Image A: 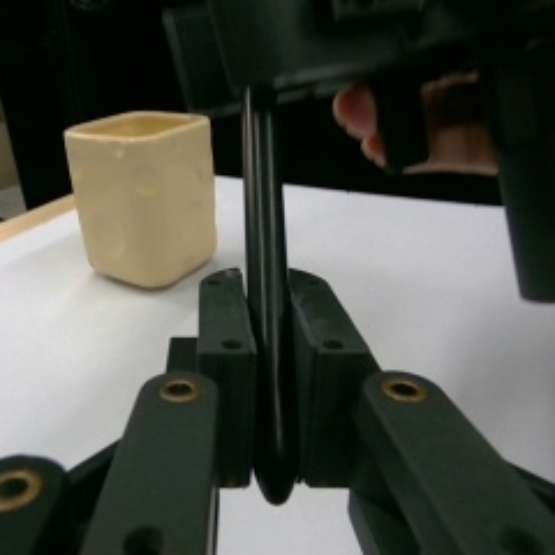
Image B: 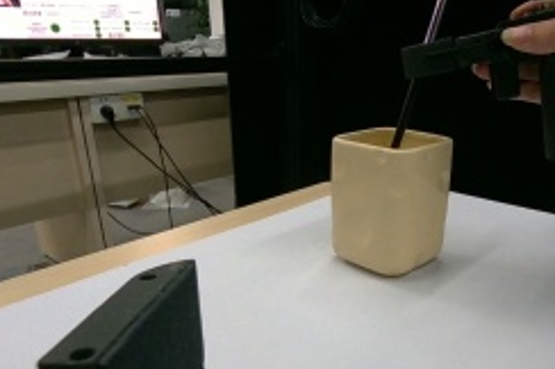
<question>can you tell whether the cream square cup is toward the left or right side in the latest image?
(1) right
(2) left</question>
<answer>(1)</answer>
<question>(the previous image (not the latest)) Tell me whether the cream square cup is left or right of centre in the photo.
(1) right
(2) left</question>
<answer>(2)</answer>
